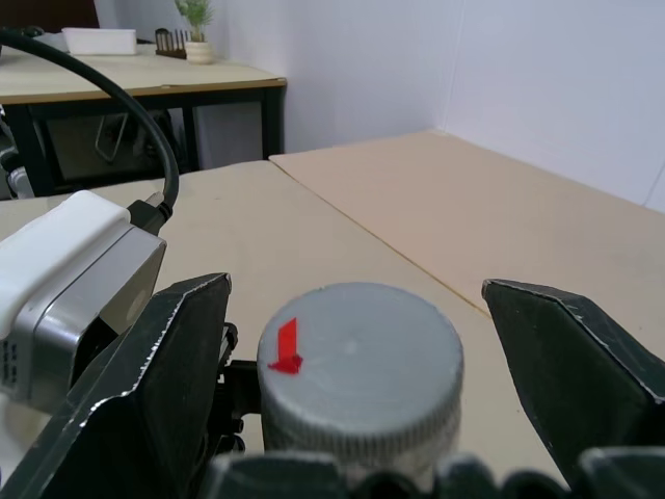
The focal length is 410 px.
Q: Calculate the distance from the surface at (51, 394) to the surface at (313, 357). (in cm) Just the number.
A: 7.0
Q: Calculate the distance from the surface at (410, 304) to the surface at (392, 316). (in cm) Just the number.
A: 0.7
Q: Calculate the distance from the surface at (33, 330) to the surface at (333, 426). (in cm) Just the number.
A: 7.0
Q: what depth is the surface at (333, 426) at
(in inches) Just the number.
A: 2.5
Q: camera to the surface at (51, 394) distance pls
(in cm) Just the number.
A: 9.7
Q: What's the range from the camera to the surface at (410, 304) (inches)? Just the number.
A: 3.4
